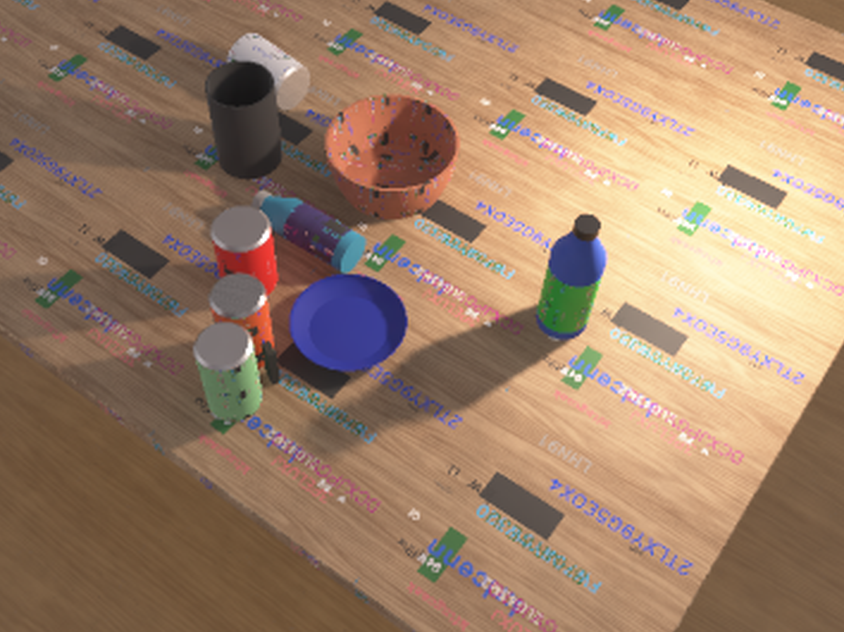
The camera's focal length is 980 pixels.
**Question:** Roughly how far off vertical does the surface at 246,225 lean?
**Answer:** About 90°.

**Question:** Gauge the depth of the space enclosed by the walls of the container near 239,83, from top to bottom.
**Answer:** About 129 millimeters.

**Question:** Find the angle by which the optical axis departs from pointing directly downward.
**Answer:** About 36°.

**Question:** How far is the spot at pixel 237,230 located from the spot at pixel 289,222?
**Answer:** About 107 millimeters.

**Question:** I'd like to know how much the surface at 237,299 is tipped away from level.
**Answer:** About 1°.

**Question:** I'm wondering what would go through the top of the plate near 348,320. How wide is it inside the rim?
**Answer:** About 146 millimeters.

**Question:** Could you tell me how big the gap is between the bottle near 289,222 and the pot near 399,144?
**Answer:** About 44 millimeters.

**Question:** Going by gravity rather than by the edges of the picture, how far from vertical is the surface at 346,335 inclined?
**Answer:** About 90°.

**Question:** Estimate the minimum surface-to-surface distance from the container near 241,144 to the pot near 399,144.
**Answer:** About 72 millimeters.

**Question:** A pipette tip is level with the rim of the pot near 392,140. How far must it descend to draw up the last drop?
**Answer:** About 75 millimeters.

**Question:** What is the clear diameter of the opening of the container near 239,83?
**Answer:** About 87 millimeters.

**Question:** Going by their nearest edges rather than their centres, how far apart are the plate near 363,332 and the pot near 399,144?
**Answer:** About 104 millimeters.

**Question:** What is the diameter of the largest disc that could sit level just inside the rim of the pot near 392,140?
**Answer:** About 174 millimeters.

